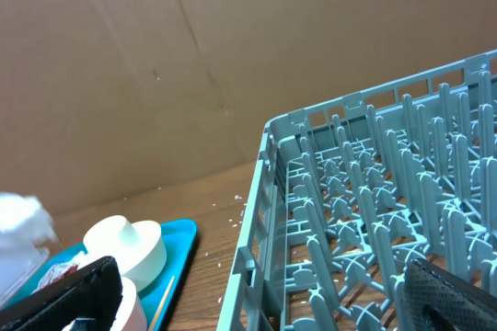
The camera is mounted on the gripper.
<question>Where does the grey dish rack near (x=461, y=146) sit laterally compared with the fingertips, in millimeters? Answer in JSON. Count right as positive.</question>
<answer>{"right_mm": 206}</answer>
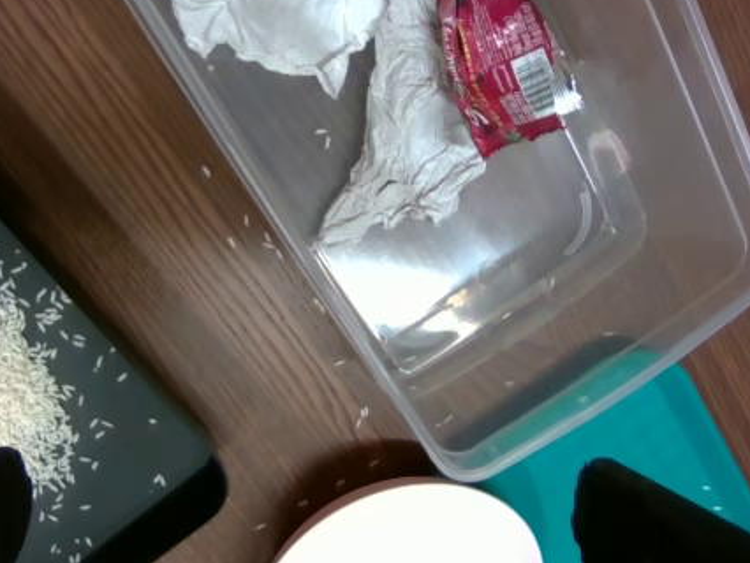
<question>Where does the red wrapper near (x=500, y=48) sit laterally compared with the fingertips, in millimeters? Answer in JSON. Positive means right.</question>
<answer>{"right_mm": 96}</answer>
